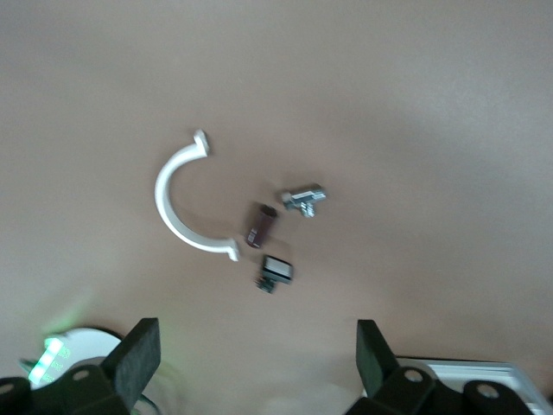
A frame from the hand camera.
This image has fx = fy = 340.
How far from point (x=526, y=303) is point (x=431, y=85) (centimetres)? About 43.2 centimetres, straight-line.
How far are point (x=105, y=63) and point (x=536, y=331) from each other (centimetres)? It comes to 81.8 centimetres.
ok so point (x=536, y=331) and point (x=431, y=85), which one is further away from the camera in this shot That would be point (x=536, y=331).
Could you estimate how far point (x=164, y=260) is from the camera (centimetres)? Maybe 55.1 centimetres.
